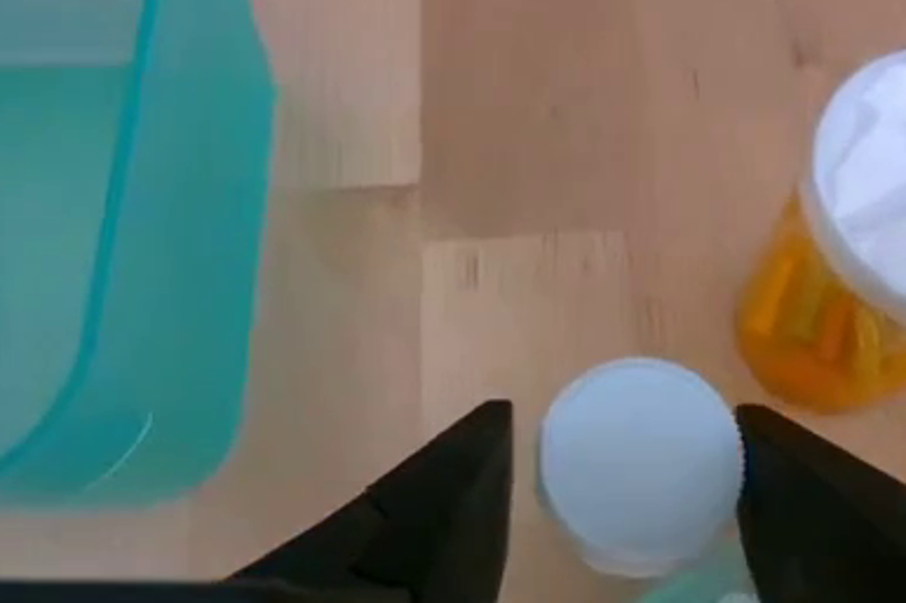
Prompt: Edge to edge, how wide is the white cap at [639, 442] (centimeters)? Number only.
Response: 2.6

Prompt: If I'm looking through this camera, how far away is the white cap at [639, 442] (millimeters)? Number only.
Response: 98

